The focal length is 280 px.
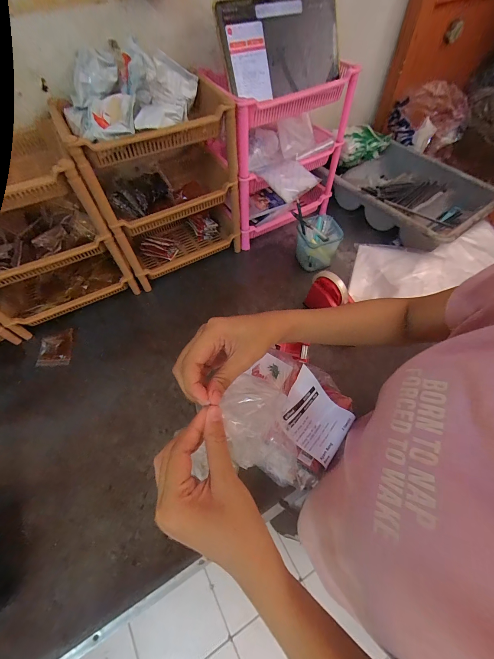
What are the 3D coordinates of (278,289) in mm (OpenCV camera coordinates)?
(84, -105, 725)

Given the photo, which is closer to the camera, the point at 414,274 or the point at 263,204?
the point at 414,274

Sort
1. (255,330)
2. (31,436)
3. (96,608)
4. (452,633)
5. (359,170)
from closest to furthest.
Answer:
(452,633) < (255,330) < (96,608) < (31,436) < (359,170)

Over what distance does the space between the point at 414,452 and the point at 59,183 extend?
590mm

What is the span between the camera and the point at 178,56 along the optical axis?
549mm

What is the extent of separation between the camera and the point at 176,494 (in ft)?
0.609

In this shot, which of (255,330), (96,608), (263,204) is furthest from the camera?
(263,204)

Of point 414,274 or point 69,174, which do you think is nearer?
point 69,174

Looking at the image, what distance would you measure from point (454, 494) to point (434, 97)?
1.103 meters

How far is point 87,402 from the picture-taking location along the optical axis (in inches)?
22.46

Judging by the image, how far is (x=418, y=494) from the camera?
0.189m

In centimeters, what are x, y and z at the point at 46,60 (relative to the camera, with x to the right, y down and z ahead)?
(-33.9, -45.5, 46.6)

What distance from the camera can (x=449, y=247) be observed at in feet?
2.357

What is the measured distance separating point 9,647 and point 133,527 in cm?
20.5

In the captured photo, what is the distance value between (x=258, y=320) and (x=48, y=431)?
1.732ft

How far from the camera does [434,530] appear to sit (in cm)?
17.0

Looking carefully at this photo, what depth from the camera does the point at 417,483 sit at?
193 mm

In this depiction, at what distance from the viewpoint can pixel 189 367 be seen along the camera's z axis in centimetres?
22.7

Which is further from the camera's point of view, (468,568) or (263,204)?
(263,204)

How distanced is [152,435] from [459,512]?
0.495 metres

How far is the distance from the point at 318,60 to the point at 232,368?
0.756 metres

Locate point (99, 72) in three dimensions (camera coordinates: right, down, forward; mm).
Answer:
(-247, -431, 462)

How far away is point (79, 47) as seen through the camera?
47.7 centimetres
